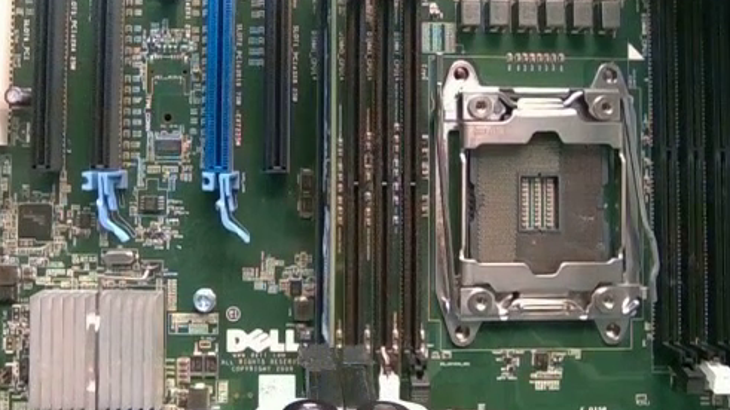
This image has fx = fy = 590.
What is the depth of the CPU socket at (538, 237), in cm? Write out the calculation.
Real size ≈ 8.4 cm
Edge pixels: (537, 89), (540, 320)
Size in pixels = √((540 - 537)² + (320 - 89)²) = 231 px
Depth = focal length · real size / size in pixels = 590 · 8.4 / 231 = 21.5 cm
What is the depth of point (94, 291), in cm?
20.5
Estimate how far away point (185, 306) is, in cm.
21.1
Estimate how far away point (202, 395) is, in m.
0.209
